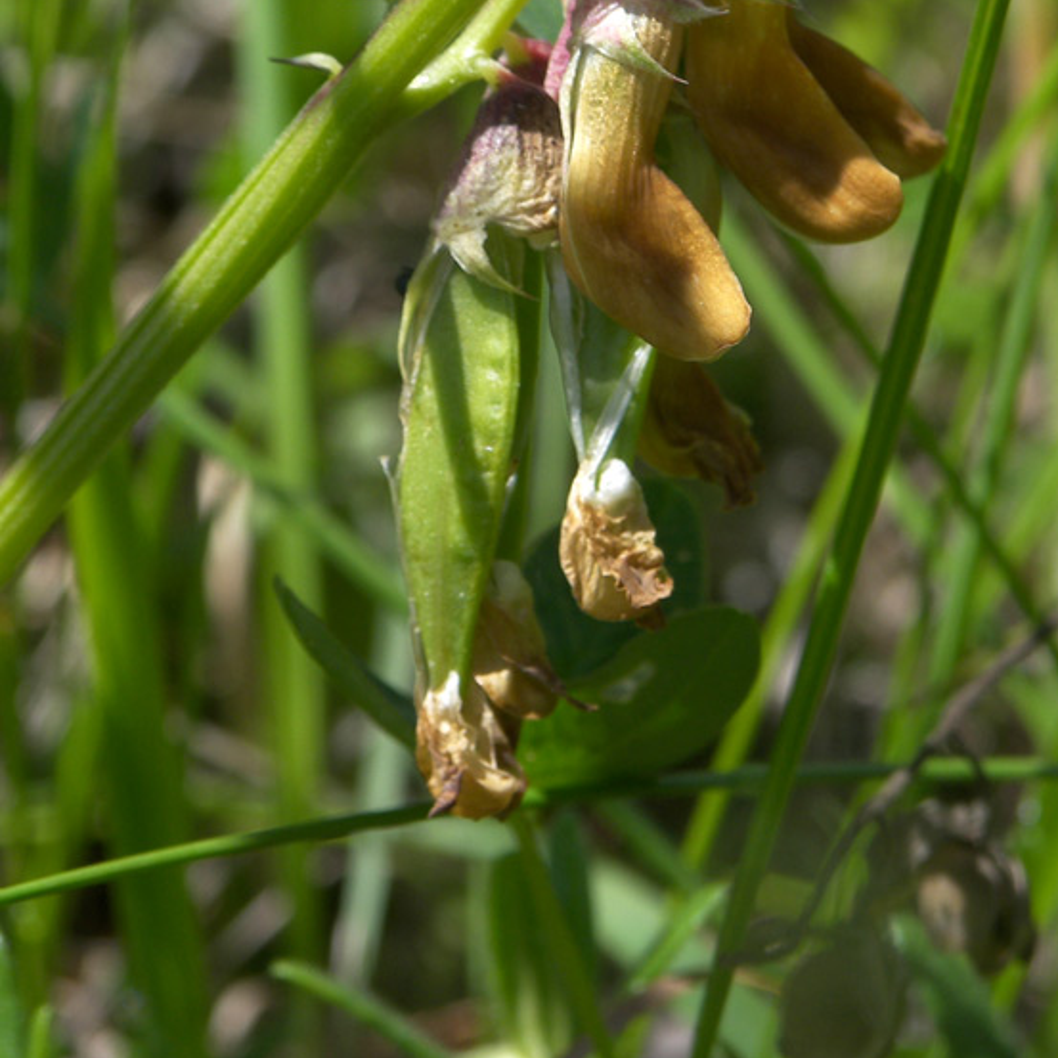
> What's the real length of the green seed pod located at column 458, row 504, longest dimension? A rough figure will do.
24mm
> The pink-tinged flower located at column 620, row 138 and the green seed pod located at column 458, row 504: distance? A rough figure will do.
19mm
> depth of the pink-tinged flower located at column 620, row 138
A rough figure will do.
120mm
